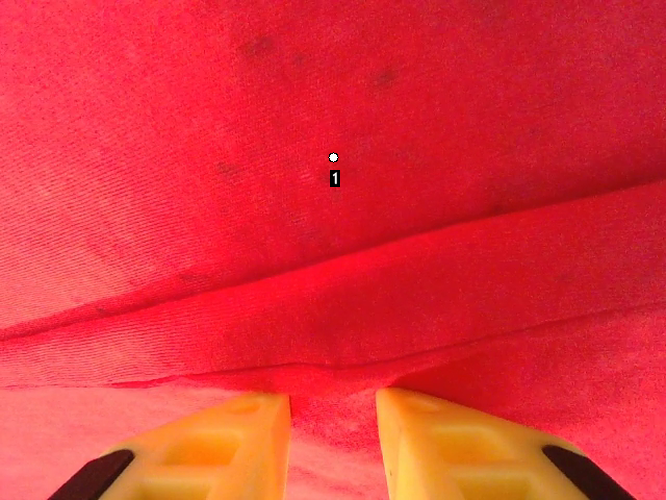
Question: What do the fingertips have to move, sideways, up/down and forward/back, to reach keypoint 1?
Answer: Left: 0.00m, then up: 0.06m, then back: 0.01m.

